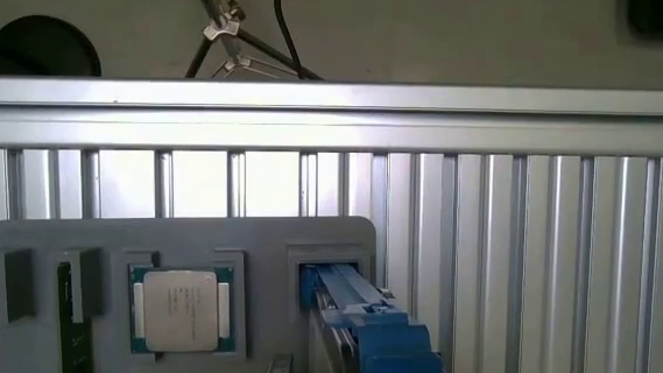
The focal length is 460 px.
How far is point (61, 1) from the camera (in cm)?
103.5
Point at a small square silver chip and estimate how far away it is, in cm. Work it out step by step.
Position in the image: (180, 296)
Edge pixels: (180, 271), (180, 351)
Apparent size = 351 - 271 = 80 px
Physical size ≈ 4.2 cm
Depth = focal length * physical size / apparent size = 460 * 4.2 / 80 = 24.1 cm
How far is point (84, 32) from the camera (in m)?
1.039
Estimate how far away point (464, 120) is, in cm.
26.4
